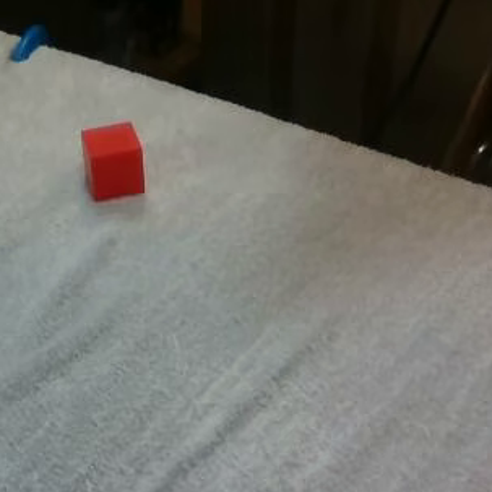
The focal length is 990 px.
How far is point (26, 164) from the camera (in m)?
0.691
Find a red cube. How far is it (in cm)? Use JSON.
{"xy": [114, 156], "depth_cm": 63.6}
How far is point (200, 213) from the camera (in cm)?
63.3
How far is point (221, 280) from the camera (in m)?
0.589
